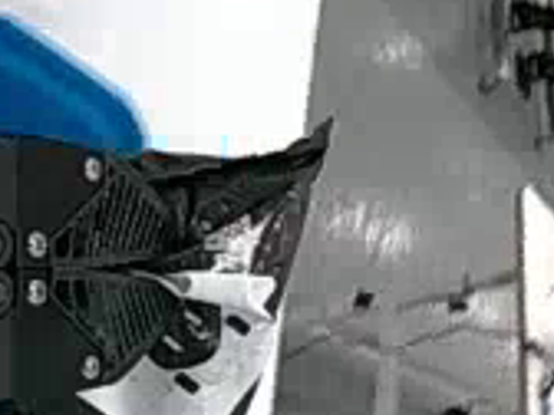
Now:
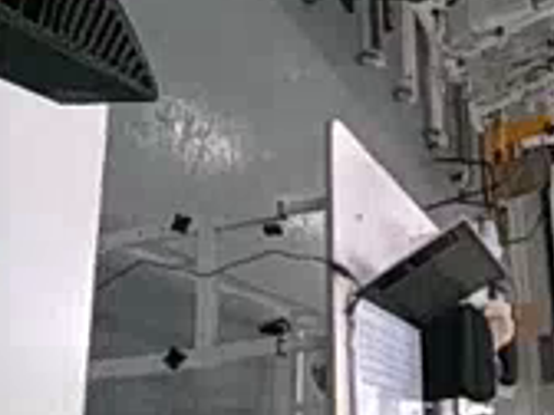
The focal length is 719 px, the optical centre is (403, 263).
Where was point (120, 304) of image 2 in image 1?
[302, 383]
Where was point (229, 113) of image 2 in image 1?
[409, 195]
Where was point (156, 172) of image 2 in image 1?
[339, 251]
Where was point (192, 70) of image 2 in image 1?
[376, 155]
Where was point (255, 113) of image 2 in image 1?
[435, 196]
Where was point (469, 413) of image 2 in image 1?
out of view
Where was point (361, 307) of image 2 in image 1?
out of view
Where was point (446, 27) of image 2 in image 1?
out of view
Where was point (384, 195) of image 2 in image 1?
out of view
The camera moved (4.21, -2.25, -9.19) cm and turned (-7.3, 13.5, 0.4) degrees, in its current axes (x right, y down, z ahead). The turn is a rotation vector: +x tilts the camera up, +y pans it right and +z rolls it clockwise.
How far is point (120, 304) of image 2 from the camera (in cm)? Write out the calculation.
In image 1: (302, 383)
Lens distortion: small
Corrected for the turn = (302, 383) rotated by (7.3, -13.5, -0.4) degrees = (123, 296)
Shift in y = 296 - 304 = -8 px, too small to triangulate
Depth ~ 169.0 cm
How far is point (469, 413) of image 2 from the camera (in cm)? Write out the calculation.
In image 1: out of view, so can't triangulate
Depth ~ 187.6 cm
